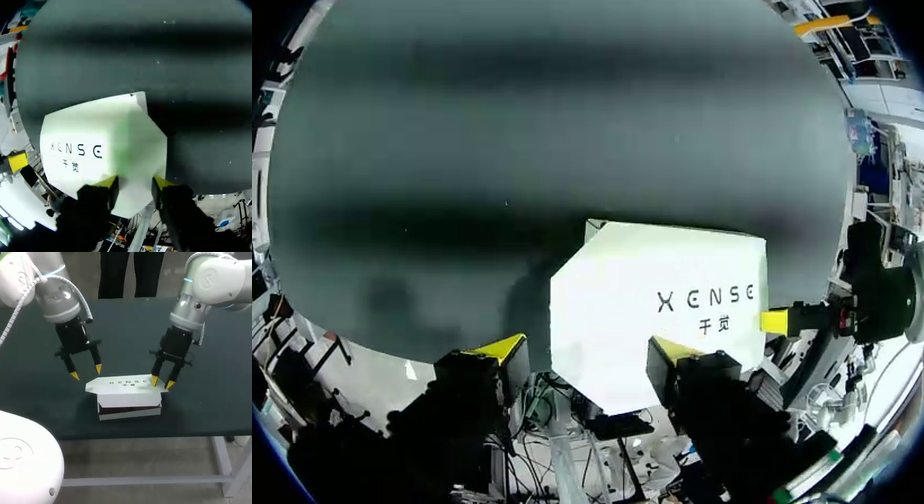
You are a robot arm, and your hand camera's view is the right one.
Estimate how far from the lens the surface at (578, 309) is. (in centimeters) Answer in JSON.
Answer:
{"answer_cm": 15.0}
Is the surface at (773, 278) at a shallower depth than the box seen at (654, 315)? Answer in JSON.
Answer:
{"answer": false}
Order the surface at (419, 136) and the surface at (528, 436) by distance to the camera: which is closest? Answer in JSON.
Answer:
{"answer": "surface at (419, 136)"}
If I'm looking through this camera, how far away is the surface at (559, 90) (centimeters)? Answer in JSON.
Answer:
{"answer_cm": 16.9}
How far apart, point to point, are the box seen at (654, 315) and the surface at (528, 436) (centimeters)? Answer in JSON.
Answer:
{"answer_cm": 120.8}
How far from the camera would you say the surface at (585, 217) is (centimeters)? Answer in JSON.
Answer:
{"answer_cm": 20.6}
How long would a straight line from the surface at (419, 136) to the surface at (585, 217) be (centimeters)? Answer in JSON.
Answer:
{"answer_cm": 17.1}
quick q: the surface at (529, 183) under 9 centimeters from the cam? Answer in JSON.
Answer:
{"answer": false}
